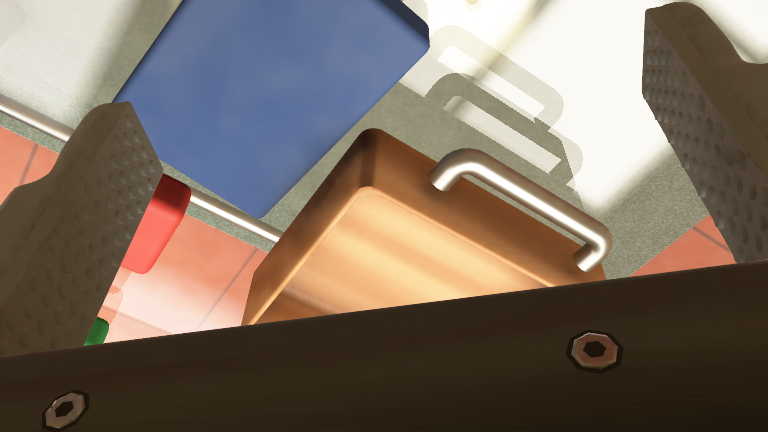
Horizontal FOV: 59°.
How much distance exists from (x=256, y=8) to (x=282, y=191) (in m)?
0.093

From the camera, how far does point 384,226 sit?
14.66 inches

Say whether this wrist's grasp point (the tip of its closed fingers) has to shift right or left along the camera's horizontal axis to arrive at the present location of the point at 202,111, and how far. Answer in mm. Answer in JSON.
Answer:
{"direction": "left", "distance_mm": 82}

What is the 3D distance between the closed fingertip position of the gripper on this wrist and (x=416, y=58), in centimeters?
14.4

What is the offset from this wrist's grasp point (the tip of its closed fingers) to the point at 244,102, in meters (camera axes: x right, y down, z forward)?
(-0.062, -0.024, 0.153)

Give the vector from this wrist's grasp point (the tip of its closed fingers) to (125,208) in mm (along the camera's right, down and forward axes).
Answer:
(-54, 25, -7)

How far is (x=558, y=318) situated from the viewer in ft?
0.207

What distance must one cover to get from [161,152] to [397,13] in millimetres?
130

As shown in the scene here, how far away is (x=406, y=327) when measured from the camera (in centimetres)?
6.6

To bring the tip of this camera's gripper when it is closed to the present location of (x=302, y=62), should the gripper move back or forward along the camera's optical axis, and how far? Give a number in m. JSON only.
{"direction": "forward", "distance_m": 0.140}

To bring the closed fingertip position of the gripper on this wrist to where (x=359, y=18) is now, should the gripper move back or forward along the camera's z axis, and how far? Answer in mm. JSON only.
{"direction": "forward", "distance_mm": 126}

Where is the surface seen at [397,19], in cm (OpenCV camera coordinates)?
(0.6, -8.0, 27.8)

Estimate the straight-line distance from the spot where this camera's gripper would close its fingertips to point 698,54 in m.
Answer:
0.064

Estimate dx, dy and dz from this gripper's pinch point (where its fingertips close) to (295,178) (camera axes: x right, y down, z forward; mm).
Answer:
(-43, 8, 179)

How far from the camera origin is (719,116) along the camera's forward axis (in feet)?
0.344

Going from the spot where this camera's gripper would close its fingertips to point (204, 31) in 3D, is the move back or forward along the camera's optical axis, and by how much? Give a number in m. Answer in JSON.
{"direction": "forward", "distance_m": 0.132}

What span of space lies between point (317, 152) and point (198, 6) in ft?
0.272

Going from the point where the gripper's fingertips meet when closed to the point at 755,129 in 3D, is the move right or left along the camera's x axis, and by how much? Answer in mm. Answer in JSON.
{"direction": "right", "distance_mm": 55}

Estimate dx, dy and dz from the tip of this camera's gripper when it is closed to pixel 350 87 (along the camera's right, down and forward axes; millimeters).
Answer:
(-14, -30, 147)

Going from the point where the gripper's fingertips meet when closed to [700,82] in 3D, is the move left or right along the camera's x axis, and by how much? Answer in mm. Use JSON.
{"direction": "right", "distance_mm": 52}
